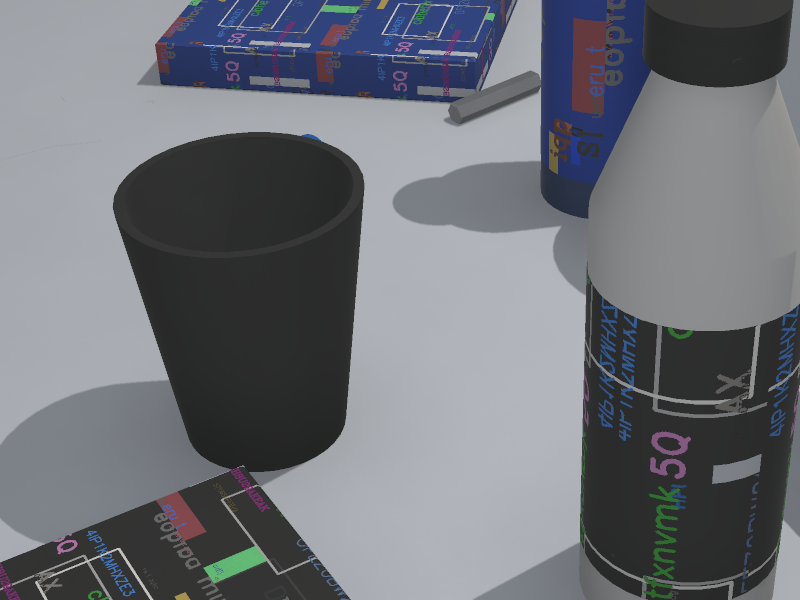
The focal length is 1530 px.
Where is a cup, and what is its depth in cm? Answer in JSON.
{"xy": [255, 307], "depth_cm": 40.7}
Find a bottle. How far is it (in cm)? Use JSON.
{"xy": [694, 315], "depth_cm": 32.8}
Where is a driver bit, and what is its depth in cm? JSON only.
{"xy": [494, 97], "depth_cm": 63.1}
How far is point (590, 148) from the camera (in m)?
0.543
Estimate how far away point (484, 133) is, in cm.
61.9
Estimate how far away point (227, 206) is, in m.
0.459
